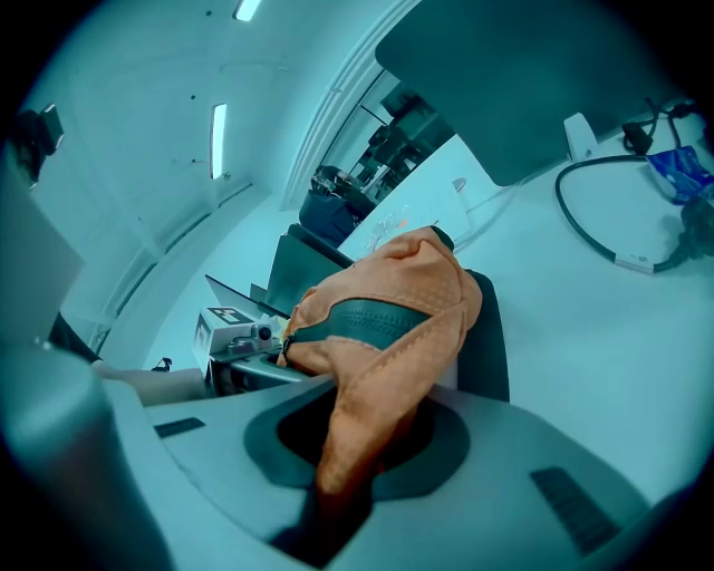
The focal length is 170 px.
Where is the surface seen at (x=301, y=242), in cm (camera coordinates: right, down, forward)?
(-15.2, -12.3, 42.3)

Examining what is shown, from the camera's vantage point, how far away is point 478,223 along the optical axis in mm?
209

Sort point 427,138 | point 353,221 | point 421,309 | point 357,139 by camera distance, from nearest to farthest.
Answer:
1. point 421,309
2. point 353,221
3. point 427,138
4. point 357,139

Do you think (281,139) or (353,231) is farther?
(281,139)

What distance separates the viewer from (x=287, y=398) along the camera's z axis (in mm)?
64

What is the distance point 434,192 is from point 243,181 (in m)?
4.405

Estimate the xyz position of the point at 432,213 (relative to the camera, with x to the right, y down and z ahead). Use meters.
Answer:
(0.154, -0.159, 0.322)

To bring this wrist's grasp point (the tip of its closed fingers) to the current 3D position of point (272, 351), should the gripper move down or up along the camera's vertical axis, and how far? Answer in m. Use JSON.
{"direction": "down", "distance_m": 0.032}

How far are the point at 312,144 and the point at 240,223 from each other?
2004 millimetres

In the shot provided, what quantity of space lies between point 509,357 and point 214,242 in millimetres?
3739

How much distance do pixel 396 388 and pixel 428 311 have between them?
38mm

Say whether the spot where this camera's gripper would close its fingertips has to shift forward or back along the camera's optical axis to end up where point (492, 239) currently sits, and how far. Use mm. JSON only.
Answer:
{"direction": "forward", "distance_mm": 70}

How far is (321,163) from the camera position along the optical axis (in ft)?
9.630

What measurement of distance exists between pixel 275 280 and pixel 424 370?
27.21 inches

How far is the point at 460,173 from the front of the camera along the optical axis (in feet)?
1.022

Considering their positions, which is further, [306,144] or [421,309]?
[306,144]

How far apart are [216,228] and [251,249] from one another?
0.880m

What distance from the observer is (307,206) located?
114.7cm

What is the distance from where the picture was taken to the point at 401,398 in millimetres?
63

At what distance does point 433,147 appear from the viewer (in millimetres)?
1689

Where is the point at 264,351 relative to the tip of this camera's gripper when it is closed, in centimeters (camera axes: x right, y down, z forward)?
(-12.1, 3.2, 9.7)

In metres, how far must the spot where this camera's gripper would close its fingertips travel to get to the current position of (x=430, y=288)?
0.073

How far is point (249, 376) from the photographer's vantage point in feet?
0.484

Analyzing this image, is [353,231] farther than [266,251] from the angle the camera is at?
No

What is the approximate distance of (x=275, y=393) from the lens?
0.068m

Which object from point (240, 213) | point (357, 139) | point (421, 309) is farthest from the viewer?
point (240, 213)

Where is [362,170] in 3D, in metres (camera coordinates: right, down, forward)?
(0.054, -2.377, 2.955)
